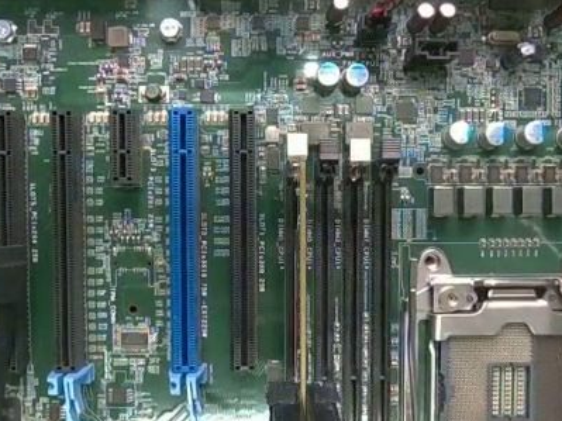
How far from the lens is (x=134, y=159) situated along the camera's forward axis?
192mm

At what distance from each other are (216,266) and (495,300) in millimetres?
100

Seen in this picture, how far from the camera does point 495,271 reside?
201mm

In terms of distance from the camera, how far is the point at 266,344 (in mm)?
199

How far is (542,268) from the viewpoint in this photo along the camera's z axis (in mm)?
201

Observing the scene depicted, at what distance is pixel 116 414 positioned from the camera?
0.647 ft

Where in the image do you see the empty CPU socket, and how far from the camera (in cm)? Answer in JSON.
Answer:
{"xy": [513, 379], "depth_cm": 20.0}

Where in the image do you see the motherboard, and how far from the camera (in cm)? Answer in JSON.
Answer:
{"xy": [176, 54], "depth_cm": 19.9}

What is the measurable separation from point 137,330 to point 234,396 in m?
0.042

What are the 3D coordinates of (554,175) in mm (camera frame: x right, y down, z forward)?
(99, -13, 201)

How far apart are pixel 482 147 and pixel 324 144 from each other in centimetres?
6.1

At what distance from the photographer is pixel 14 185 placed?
0.630 ft

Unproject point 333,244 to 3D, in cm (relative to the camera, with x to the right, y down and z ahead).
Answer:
(1.8, 1.2, 19.7)

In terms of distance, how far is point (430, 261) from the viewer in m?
0.201

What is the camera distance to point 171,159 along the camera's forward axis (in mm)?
190

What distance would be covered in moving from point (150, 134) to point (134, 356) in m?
0.080
